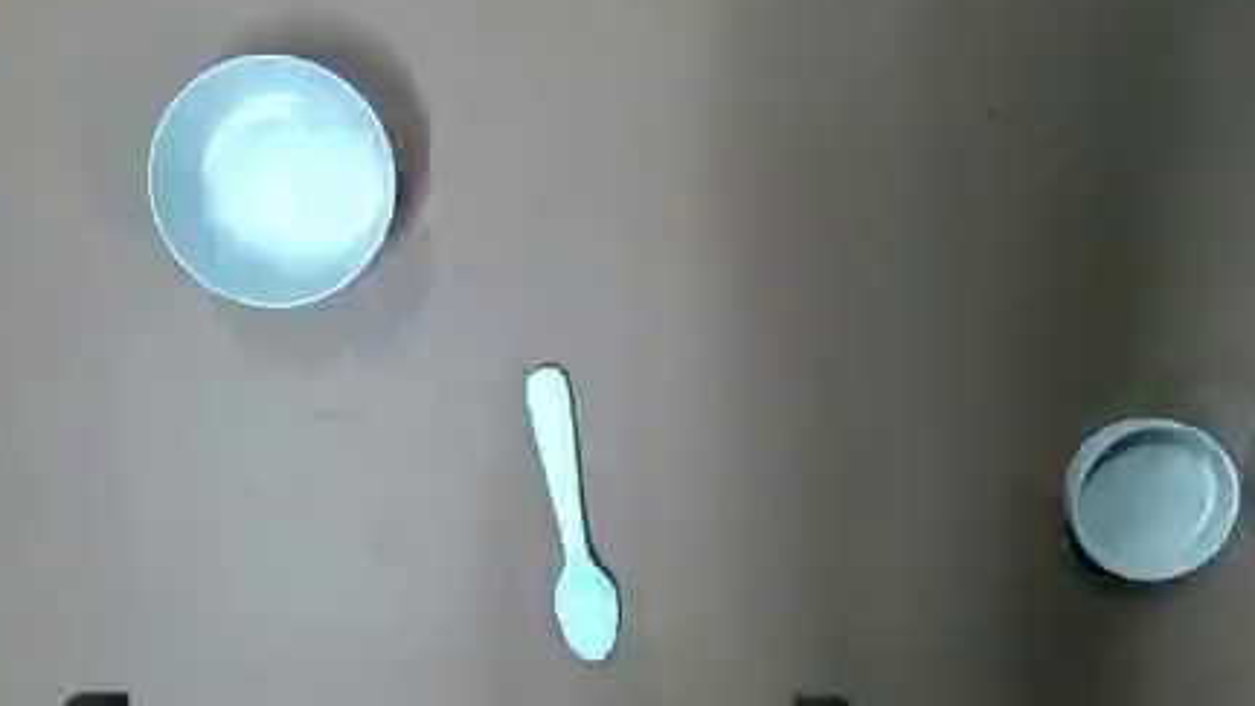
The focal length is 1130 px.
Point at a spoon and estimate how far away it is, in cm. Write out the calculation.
Position in the image: (585, 588)
Edge pixels: (554, 368), (595, 661)
Apparent size = sqrt((595 - 554)^2 + (661 - 368)^2) = 296 px
Real size: about 16.3 cm
Distance from the camera = focal length * real size / apparent size = 1130 * 16.3 / 296 = 62.2 cm
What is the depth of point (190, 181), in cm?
57.3
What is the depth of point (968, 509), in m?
0.595
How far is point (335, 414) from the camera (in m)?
0.601
